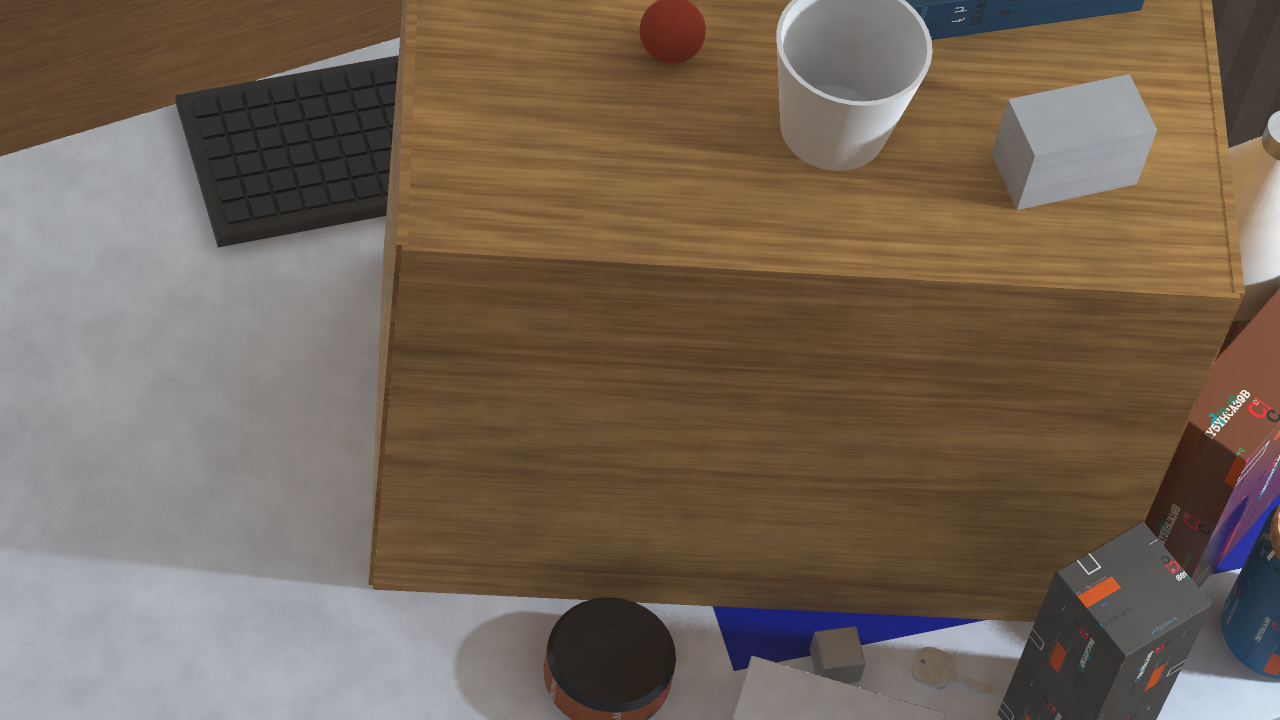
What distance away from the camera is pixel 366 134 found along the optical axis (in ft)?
8.399

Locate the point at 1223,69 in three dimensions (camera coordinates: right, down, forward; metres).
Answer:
(0.477, -0.237, 2.911)

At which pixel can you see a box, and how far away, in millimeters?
(1109, 635), 2194 millimeters

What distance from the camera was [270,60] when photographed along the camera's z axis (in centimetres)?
345.7

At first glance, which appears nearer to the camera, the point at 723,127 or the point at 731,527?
the point at 723,127

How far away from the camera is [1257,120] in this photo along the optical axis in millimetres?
2886

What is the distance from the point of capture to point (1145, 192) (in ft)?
6.966

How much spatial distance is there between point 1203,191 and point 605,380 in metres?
0.376

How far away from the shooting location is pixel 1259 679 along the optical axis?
2412 mm

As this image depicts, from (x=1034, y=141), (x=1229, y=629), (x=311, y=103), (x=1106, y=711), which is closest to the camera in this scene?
(x=1034, y=141)

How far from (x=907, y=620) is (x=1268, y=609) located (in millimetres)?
241

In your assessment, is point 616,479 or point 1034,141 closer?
point 1034,141

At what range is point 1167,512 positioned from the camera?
2346 mm

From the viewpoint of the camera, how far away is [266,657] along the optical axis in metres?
2.342

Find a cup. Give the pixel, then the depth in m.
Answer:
(847, 76), 2.131 m

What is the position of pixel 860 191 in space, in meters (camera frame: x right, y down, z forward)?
(0.130, -0.099, 2.102)

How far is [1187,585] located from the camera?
2219 millimetres

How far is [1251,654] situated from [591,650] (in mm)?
448

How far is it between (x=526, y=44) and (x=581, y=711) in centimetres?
45.8
